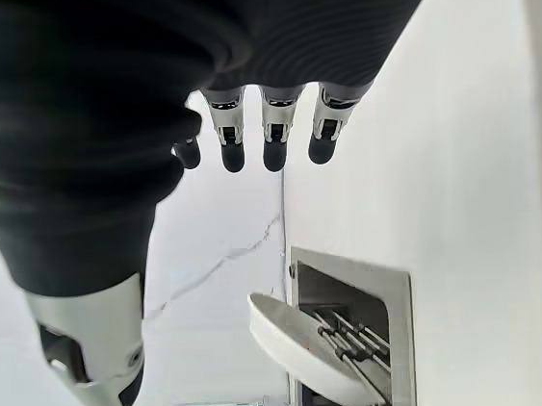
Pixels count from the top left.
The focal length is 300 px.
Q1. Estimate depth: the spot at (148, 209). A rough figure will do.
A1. 60mm from the camera.

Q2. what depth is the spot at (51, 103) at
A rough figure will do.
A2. 41mm, roughly.

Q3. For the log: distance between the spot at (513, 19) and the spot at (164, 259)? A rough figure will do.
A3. They're about 624mm apart.

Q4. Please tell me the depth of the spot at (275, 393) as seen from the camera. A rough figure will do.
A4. 640mm or so.

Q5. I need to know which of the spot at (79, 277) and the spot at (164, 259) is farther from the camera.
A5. The spot at (164, 259) is more distant.

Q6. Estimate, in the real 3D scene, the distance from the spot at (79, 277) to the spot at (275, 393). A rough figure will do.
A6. Somewhere around 705mm.

